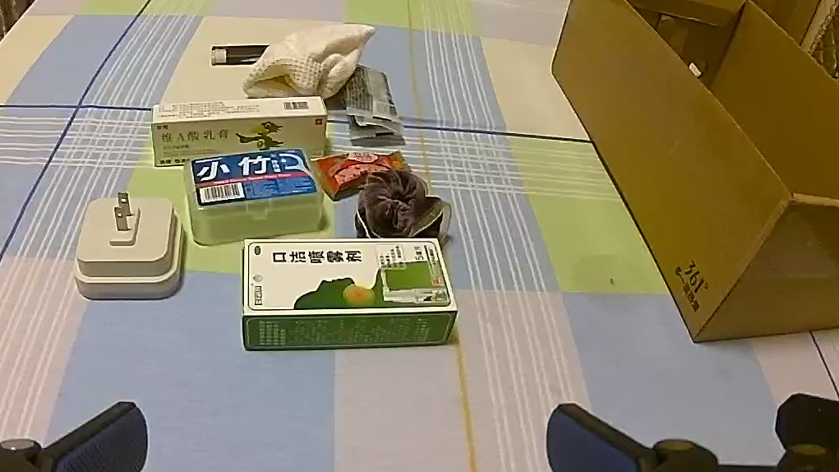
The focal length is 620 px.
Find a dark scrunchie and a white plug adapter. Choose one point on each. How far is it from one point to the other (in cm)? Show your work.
Dark scrunchie: pixel (398, 212), depth ≈ 38.1 cm
White plug adapter: pixel (129, 249), depth ≈ 34.0 cm
Gap in the image plane ≈ 16.0 cm
Depth gap = 38.1 - 34.0 = 4.1 cm
Straight-line distance = √(gap in the image plane² + depth gap²) = √(16.0² + 4.1²) = 16.5 cm
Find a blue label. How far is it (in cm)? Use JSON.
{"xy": [255, 194], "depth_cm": 38.2}
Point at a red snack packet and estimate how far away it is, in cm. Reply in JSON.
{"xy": [361, 171], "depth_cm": 42.9}
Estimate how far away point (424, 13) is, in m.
0.650
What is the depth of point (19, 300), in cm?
34.1
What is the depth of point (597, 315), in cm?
38.1
